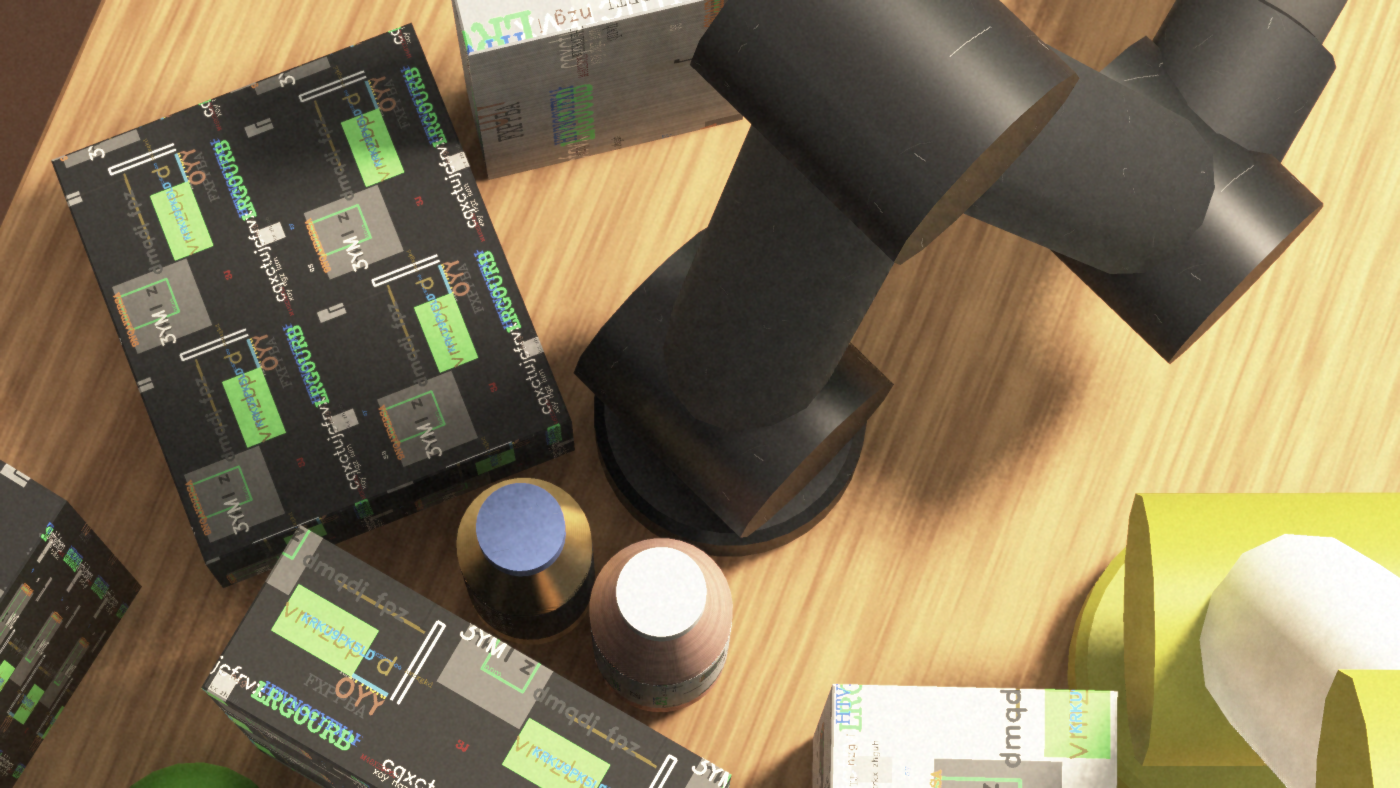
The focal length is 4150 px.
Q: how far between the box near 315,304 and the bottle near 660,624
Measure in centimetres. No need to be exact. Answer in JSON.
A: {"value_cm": 19}
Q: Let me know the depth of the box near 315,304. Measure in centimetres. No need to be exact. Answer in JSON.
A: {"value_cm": 148}
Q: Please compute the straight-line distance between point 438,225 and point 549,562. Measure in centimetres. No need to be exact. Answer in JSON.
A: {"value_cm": 15}
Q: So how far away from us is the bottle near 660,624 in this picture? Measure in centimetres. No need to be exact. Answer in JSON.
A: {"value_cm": 138}
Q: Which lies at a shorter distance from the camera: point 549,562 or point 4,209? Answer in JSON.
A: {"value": "point 549,562"}
